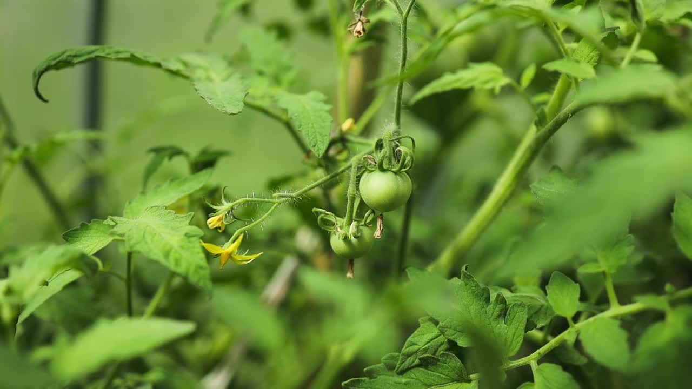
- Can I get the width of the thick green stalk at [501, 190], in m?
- Approximately 0.009 metres.
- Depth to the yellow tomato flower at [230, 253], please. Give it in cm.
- Approximately 38.0 centimetres.
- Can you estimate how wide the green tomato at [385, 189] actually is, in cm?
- Approximately 2.2 centimetres.
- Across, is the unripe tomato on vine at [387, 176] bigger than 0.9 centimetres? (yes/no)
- Yes.
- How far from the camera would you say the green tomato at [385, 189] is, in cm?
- Approximately 37.5 centimetres.
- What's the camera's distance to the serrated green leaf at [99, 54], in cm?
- Approximately 38.8 centimetres.
